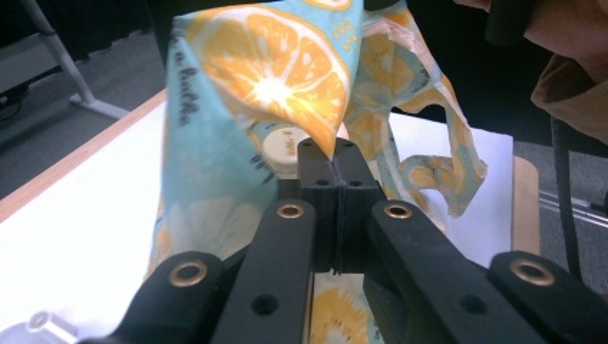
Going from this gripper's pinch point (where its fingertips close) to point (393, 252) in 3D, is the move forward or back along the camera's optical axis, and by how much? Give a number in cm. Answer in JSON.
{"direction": "back", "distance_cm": 4.5}

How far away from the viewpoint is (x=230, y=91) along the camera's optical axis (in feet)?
0.312

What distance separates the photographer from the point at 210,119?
3.67 inches

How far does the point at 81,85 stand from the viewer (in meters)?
1.555

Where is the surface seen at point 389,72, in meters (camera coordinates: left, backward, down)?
(-0.049, -0.177, -0.057)

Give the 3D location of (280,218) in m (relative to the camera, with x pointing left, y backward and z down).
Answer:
(0.005, -0.071, 0.011)

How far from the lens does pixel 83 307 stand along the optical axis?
0.906ft

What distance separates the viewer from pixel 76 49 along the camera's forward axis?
193.9 centimetres

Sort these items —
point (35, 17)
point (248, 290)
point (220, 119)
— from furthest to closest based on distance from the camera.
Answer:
point (35, 17)
point (220, 119)
point (248, 290)

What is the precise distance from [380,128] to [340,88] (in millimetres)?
100

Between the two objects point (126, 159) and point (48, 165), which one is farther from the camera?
point (48, 165)

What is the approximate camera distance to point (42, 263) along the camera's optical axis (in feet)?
1.011

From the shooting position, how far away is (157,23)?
1272 millimetres

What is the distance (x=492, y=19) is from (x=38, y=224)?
1.534 feet

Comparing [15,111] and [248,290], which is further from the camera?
[15,111]

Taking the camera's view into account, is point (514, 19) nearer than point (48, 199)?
Yes

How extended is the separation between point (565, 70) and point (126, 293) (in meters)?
0.402

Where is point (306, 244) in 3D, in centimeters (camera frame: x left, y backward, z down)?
(0.0, -6.4, 1.5)

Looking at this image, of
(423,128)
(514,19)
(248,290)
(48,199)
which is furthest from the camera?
(423,128)

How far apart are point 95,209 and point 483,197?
444 mm

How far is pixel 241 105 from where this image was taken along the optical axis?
0.096m

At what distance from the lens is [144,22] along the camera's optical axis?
230.5cm

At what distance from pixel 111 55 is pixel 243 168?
2.501 m

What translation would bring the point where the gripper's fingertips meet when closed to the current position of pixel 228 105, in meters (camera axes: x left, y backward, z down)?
(0.028, 0.012, -0.016)

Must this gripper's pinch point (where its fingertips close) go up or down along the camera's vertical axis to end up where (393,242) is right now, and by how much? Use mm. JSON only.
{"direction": "down", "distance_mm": 19}

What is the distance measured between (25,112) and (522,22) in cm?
219.5

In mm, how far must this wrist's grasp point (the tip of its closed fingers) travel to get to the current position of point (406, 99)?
104
